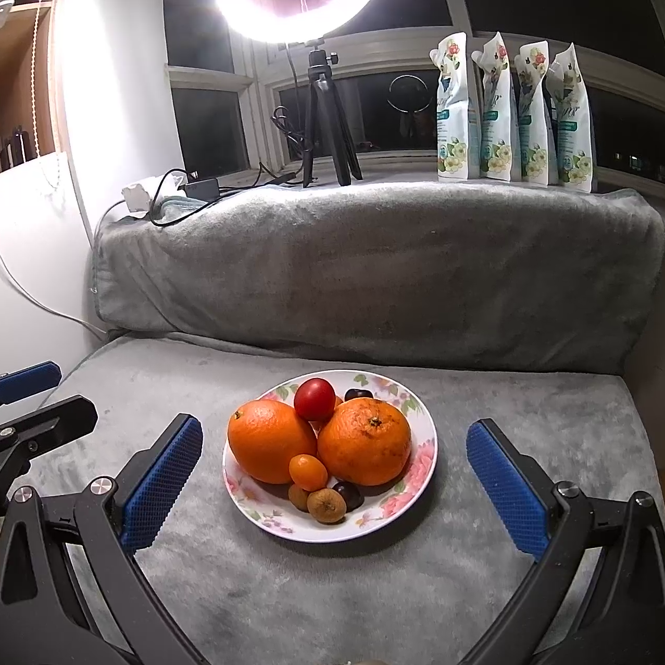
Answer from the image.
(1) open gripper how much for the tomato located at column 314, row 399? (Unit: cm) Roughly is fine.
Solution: 3 cm
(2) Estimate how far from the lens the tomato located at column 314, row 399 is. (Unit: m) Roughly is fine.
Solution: 0.23 m
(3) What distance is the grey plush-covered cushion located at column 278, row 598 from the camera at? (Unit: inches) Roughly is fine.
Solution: 6 in
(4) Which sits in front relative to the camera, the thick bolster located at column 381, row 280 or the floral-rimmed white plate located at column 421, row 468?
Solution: The floral-rimmed white plate
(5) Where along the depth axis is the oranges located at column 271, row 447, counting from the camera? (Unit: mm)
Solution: 216 mm
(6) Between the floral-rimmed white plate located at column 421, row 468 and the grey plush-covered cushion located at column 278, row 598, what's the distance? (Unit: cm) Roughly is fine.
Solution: 14 cm
